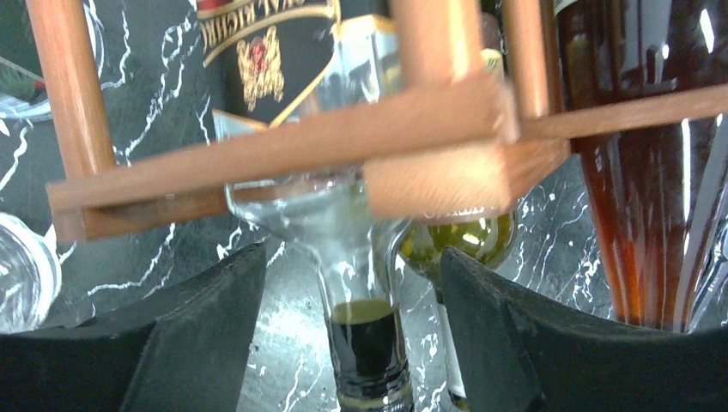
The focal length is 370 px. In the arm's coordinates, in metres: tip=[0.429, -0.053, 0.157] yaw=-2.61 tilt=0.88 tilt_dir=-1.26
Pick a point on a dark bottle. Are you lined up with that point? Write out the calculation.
Dark bottle: at (643, 47)
Going straight down, the gripper lands at: (351, 253)
Offset right in the picture ≈ 0.118 m
Offset up in the picture ≈ 0.085 m
Picture right, in the arm's axes = (cos(yaw), sin(yaw)) = (cos(-2.61), sin(-2.61)) = (-0.862, -0.507)
Picture up, in the arm's axes = (-sin(yaw), cos(yaw)) = (0.507, -0.862)
Move = offset right × picture right + offset up × picture up = 0.118 × (-0.862, -0.507) + 0.085 × (0.507, -0.862) = (-0.059, -0.133) m
Target = tip + move = (0.429, -0.053) + (-0.059, -0.133) = (0.370, -0.186) m
Length of the move = √((-0.059)² + (-0.133)²) = 0.145 m
Lined up (within 0.02 m)? 0.145 ≥ 0.02, so no
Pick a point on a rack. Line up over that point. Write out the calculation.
Rack: at (461, 111)
Going straight down, the gripper lands at: (351, 253)
Offset right in the picture ≈ -0.011 m (as if seen from straight overhead; perspective puts the point's pixel right of the landing spot)
Offset up in the picture ≈ 0.033 m
Picture right, in the arm's axes = (cos(yaw), sin(yaw)) = (cos(-2.61), sin(-2.61)) = (-0.862, -0.507)
Picture up, in the arm's axes = (-sin(yaw), cos(yaw)) = (0.507, -0.862)
Move = offset right × picture right + offset up × picture up = -0.011 × (-0.862, -0.507) + 0.033 × (0.507, -0.862) = (0.026, -0.023) m
Target = tip + move = (0.429, -0.053) + (0.026, -0.023) = (0.455, -0.076) m
Length of the move = √(0.026² + (-0.023)²) = 0.035 m
Lined up to begin with (within 0.02 m)? 0.035 ≥ 0.02, so no
